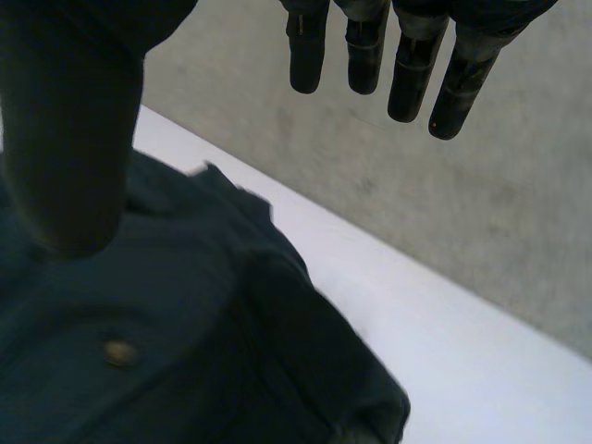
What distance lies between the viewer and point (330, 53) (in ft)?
1.880

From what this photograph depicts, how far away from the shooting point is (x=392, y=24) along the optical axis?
525mm

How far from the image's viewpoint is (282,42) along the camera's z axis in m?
0.600

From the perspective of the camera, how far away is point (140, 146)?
0.633 meters

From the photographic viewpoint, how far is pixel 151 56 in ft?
2.334

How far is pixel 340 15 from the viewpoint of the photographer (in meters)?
0.554
